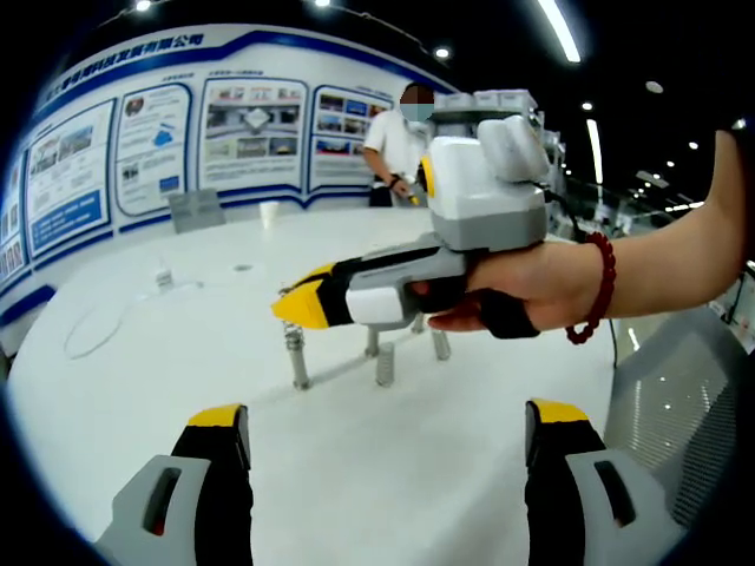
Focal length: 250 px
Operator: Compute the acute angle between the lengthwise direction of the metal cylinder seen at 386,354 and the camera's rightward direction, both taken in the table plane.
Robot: 87°
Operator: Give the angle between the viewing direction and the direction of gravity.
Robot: 66°
